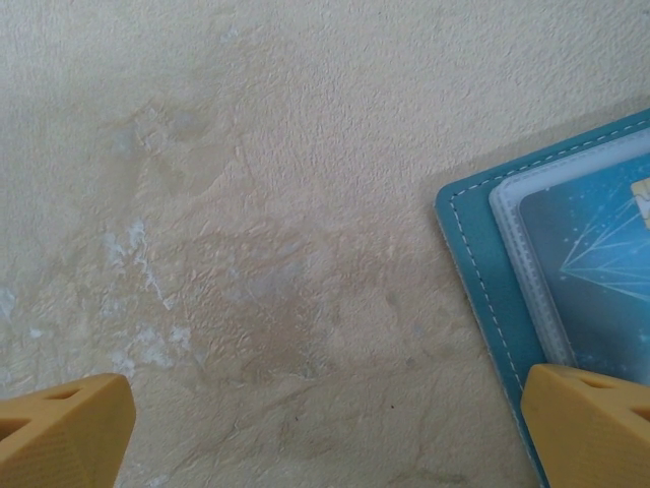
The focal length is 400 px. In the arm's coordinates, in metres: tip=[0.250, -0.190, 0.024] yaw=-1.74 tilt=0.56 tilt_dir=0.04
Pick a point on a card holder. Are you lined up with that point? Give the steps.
Card holder: pixel (477, 264)
Spot straight below the gripper: (329, 375)
Offset right in the picture ≈ 0.037 m
Offset up in the picture ≈ 0.029 m
Picture right, in the arm's axes = (cos(yaw), sin(yaw)) = (cos(-1.74), sin(-1.74)) = (-0.168, -0.986)
Picture up, in the arm's axes = (-sin(yaw), cos(yaw)) = (0.986, -0.168)
Move = offset right × picture right + offset up × picture up = 0.037 × (-0.168, -0.986) + 0.029 × (0.986, -0.168) = (0.022, -0.041) m
Goal = tip + move = (0.250, -0.190) + (0.022, -0.041) = (0.272, -0.231) m
Length of the move = √(0.022² + (-0.041)²) = 0.047 m
Lined up (within 0.02 m)? 0.047 ≥ 0.02, so no
